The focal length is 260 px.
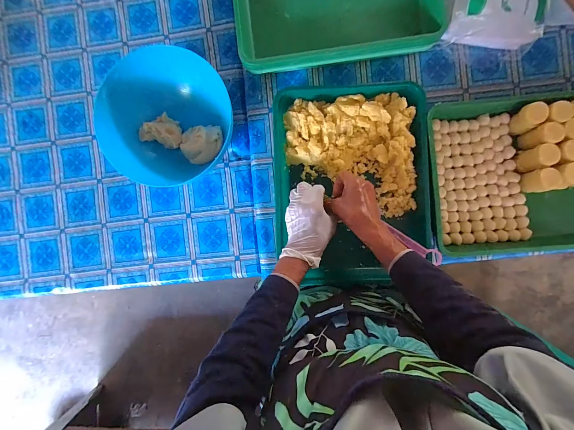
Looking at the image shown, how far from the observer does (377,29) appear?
1.673ft

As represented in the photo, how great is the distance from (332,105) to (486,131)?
0.29 m

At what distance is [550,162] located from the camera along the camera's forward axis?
1.452 ft

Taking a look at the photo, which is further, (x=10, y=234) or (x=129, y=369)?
(x=129, y=369)

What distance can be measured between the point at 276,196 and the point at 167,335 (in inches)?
48.78

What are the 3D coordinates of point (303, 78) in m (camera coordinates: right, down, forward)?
(0.033, -0.269, 0.520)

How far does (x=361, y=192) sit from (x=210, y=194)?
1.043ft

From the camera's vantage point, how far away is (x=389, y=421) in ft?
0.57

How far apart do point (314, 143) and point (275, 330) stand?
32.3 centimetres

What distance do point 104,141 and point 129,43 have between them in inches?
9.83

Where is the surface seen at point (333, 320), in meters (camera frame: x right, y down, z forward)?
(0.067, 0.153, 0.383)

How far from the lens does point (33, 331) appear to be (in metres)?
1.23

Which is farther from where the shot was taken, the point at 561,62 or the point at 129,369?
the point at 129,369

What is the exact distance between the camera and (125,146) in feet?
1.68

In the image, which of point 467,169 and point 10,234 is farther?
point 10,234

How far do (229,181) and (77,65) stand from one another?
414 millimetres

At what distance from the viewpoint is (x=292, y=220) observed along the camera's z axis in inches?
17.16

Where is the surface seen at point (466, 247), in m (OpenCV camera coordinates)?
(0.330, 0.060, 0.487)

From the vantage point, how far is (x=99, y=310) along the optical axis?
4.181 feet

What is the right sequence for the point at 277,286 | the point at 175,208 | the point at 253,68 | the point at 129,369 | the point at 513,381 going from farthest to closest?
the point at 129,369
the point at 175,208
the point at 253,68
the point at 277,286
the point at 513,381

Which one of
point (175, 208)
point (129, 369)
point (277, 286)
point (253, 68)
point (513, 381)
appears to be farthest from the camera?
point (129, 369)

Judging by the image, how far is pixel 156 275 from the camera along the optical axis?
1.874 ft

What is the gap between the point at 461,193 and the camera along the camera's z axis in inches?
19.24
